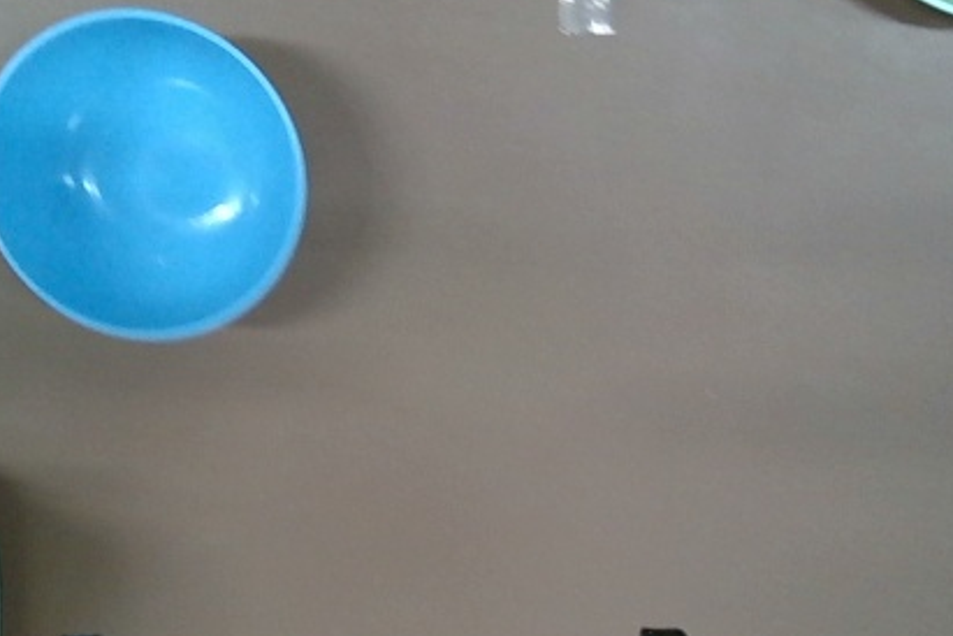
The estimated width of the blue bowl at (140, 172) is 13.5 cm.
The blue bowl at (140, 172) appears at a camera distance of 41.2 cm.
